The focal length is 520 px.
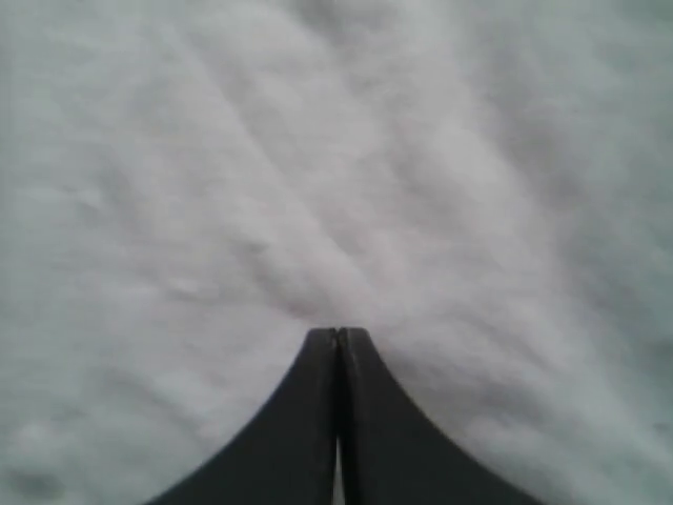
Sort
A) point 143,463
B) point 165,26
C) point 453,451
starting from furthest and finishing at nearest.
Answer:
point 165,26
point 143,463
point 453,451

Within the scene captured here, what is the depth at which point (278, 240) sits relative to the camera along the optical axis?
0.151 metres

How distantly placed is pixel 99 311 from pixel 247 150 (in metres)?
0.062

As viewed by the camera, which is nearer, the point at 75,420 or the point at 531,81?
the point at 75,420

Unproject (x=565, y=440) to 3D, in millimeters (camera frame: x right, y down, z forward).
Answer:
(64, 59, 146)

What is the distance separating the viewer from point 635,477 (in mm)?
145

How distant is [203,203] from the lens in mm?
152

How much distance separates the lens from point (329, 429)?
7.9 cm

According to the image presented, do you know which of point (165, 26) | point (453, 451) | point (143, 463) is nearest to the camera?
point (453, 451)

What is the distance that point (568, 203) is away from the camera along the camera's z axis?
0.160m

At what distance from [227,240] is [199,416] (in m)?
0.048

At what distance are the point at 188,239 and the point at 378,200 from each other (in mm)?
57

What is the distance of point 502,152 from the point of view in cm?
16.2

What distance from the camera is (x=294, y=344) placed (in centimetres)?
14.5

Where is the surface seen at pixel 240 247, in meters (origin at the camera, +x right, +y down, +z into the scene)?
(-0.027, 0.005, 0.150)

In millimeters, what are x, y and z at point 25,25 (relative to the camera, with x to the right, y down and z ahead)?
(-95, -63, 161)

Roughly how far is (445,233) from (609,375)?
6.1cm

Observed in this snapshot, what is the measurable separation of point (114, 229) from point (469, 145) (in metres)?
0.109

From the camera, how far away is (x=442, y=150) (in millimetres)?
160

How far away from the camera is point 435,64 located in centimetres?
16.7

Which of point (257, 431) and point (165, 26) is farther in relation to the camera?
point (165, 26)

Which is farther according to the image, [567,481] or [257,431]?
[567,481]

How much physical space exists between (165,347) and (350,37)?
0.358 ft
